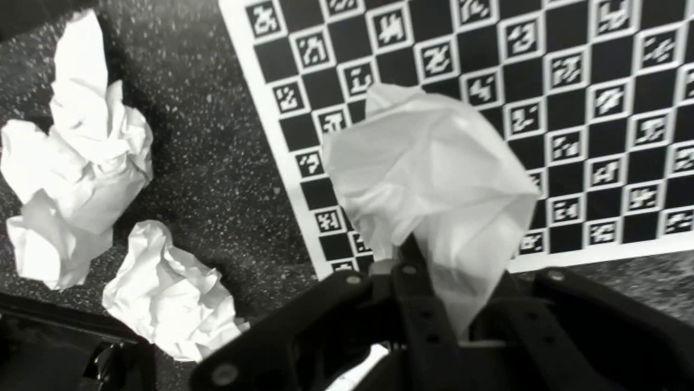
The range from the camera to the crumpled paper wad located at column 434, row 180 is 14.3 cm.
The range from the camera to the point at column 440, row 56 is 19.8 cm.
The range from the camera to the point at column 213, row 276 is 27.9 cm.
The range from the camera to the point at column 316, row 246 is 26.3 cm.
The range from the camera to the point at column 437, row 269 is 13.6 cm.
